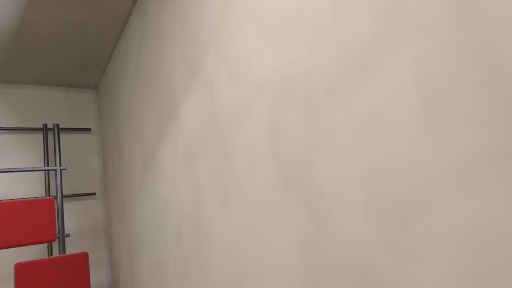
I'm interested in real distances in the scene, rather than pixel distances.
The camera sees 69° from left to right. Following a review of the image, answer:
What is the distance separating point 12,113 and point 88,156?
2.501ft

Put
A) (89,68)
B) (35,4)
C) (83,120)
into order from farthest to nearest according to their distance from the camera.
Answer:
(83,120) > (89,68) > (35,4)

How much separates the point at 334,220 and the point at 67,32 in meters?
2.720

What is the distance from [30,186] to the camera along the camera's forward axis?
3.340 meters

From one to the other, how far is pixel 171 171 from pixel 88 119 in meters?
2.074

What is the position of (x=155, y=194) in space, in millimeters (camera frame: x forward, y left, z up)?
(2404, 654, -329)

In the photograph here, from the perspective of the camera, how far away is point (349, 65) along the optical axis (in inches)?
40.58

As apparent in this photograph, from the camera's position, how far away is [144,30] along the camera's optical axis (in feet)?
8.368

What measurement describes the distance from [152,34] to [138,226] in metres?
1.375

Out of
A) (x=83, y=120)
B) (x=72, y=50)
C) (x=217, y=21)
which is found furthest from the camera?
(x=83, y=120)

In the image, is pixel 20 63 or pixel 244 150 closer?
pixel 244 150

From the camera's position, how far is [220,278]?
1.678 m

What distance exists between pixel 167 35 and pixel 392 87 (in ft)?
5.306

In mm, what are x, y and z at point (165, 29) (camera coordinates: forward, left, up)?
(2215, 543, 686)

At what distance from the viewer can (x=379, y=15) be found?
0.946 m

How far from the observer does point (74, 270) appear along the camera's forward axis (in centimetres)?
282.9

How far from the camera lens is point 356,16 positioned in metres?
1.008

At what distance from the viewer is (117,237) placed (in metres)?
3.261

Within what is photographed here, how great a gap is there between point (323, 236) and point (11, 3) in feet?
8.539

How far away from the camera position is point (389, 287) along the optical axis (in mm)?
932

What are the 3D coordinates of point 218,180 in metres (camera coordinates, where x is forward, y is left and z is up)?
(1.682, 0.171, -0.166)

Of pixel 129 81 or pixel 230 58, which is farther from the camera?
pixel 129 81

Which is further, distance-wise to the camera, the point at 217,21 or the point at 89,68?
the point at 89,68
